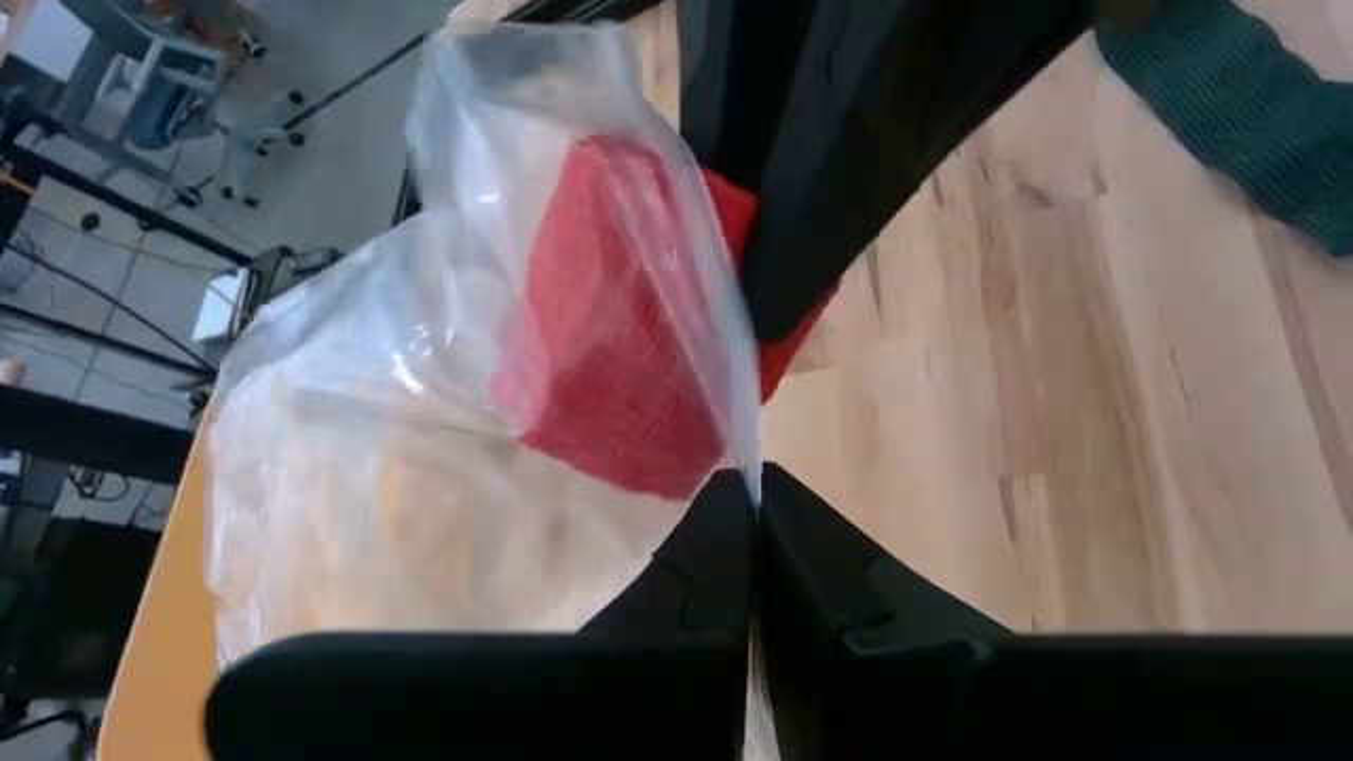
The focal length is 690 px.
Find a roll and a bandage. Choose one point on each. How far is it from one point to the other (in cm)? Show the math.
Roll: pixel (624, 318), depth ~ 10.8 cm
Bandage: pixel (1250, 106), depth ~ 28.5 cm
Gap across the image ~ 27.1 cm
Depth gap = 28.5 - 10.8 = 17.7 cm
Total distance = sqrt(gap across the image**2 + depth gap**2) = sqrt(27.1**2 + 17.7**2) = 32.4 cm
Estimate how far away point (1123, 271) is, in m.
0.293
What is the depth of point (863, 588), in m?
0.066
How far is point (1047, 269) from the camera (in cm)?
31.2
